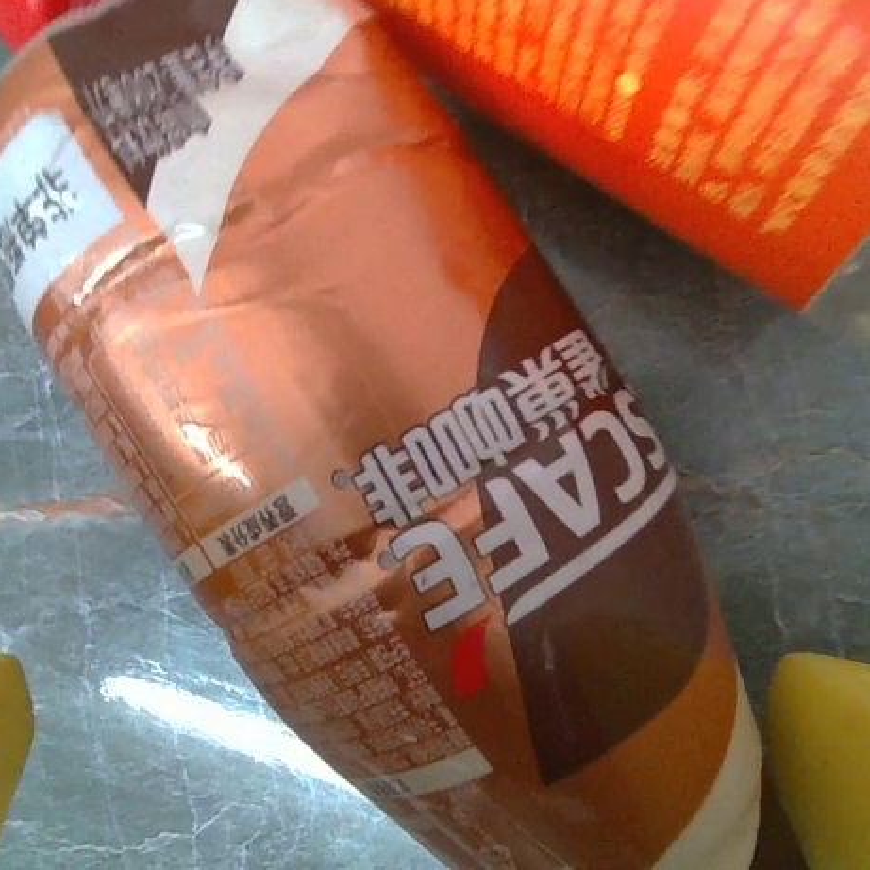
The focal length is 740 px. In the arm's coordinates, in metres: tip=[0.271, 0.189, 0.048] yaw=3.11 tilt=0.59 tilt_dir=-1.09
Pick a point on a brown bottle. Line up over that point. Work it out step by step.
Brown bottle: pixel (387, 474)
Spot straight below the gripper: (397, 688)
Gap right in the picture: about 0.006 m
Gap up in the picture: about 0.028 m
Picture right, in the arm's axes = (cos(yaw), sin(yaw)) = (cos(3.11), sin(3.11)) = (-1.000, 0.032)
Picture up, in the arm's axes = (-sin(yaw), cos(yaw)) = (-0.032, -1.000)
Move = gap right * picture right + gap up * picture up = 0.006 * (-1.000, 0.032) + 0.028 * (-0.032, -1.000) = (-0.007, -0.028) m
New position = tip + move = (0.271, 0.189) + (-0.007, -0.028) = (0.264, 0.161) m
Length of the move = sqrt((-0.007)^2 + (-0.028)^2) = 0.029 m
Lined up to begin with (within 0.02 m)? 0.029 >= 0.02, so no
